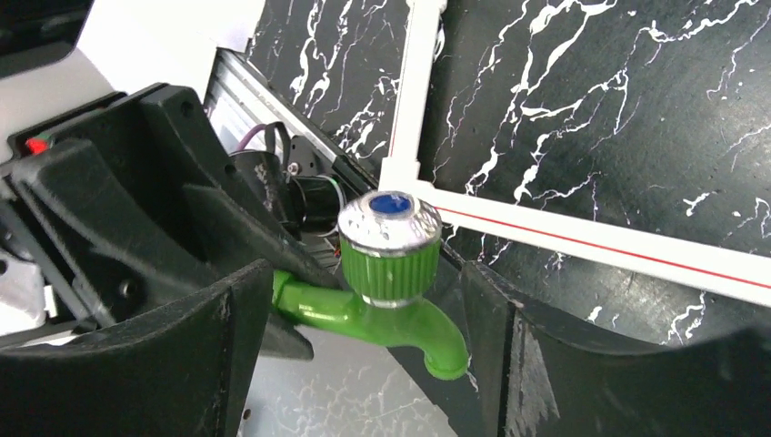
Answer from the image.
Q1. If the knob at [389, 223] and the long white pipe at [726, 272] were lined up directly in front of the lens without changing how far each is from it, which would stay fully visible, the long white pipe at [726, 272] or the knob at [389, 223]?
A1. the knob

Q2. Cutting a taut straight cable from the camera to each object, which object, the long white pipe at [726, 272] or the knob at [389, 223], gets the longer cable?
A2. the long white pipe

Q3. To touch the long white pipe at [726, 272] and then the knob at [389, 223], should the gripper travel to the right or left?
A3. left

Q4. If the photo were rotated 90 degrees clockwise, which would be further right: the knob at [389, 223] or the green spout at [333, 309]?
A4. the knob

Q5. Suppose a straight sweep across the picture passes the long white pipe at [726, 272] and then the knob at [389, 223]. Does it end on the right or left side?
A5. left

